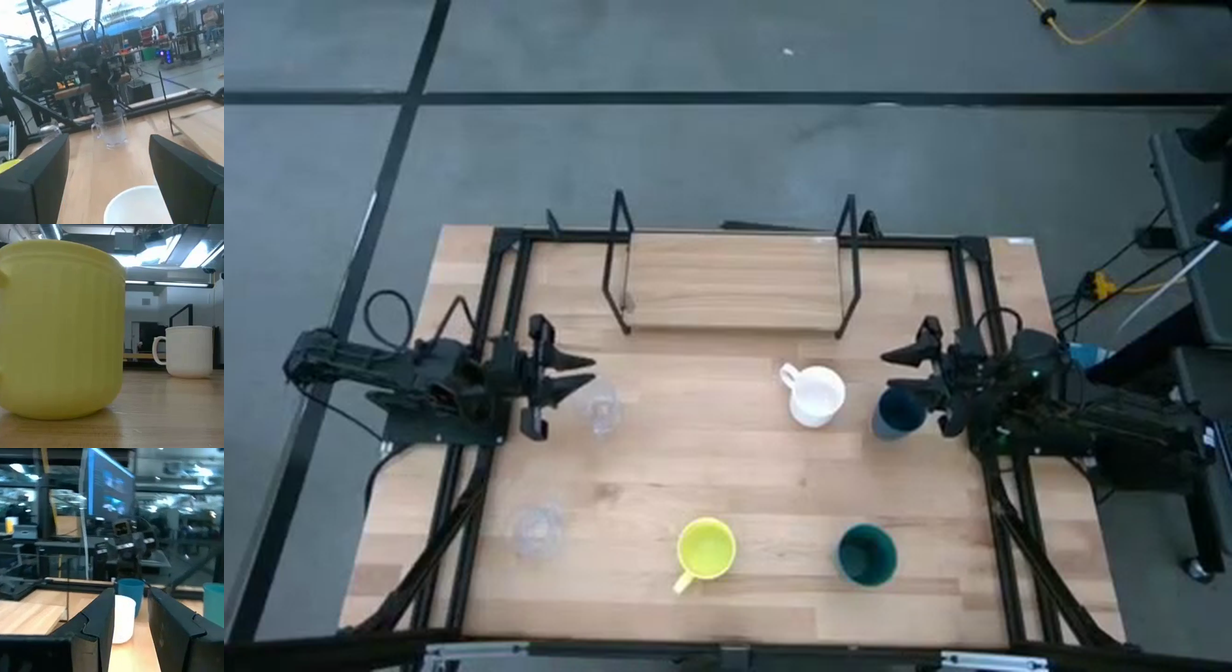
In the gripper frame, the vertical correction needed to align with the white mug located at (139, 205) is fourteen centimetres down.
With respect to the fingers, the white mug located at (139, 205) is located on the right.
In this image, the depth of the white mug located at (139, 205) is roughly twenty-five centimetres.
